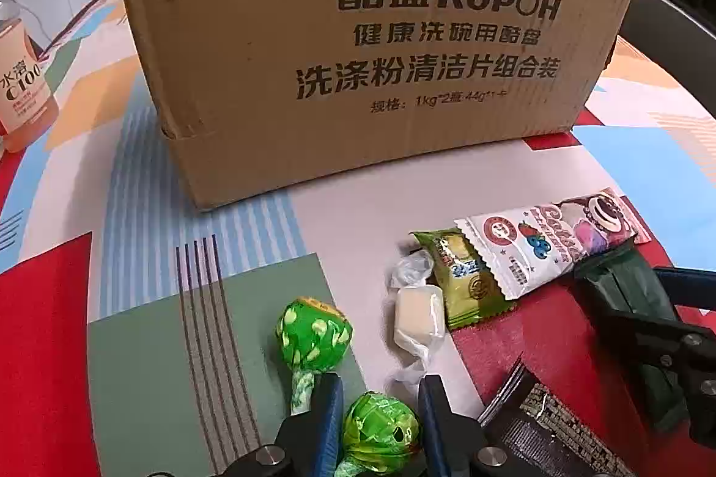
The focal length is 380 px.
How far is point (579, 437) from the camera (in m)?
0.110
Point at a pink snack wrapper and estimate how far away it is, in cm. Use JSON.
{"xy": [529, 247], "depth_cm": 14.5}
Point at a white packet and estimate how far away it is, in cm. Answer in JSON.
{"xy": [420, 313], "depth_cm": 13.6}
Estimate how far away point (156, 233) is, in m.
0.154
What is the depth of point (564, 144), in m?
0.211
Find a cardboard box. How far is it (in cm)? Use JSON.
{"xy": [331, 26], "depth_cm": 10.4}
